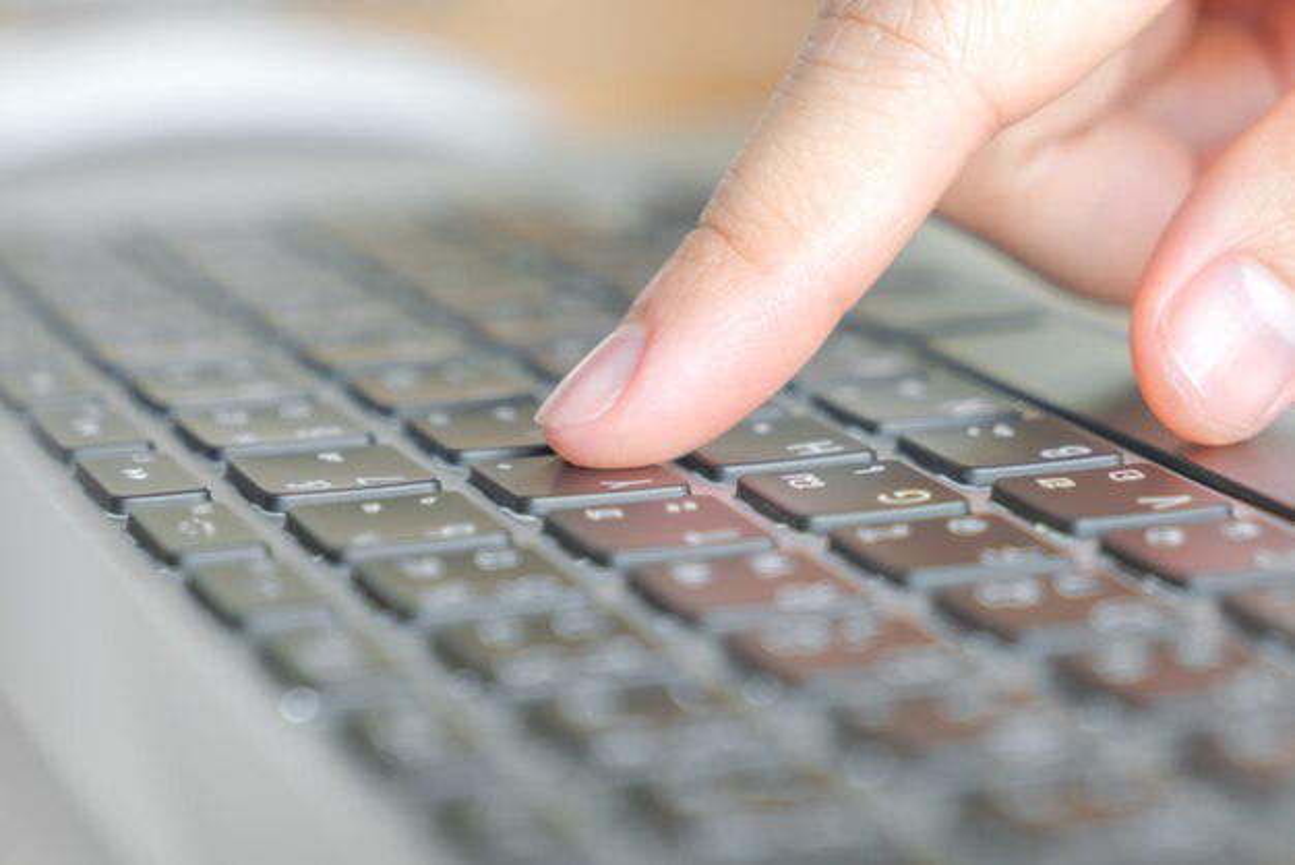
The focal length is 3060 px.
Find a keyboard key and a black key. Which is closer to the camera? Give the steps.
Keyboard key: pixel (1109, 499), depth ≈ 24.4 cm
Black key: pixel (1060, 611), depth ≈ 21.6 cm
Depths: 21.6 < 24.4
Answer: black key
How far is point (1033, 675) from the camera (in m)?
0.207
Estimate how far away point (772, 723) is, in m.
0.200
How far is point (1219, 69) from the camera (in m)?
0.358
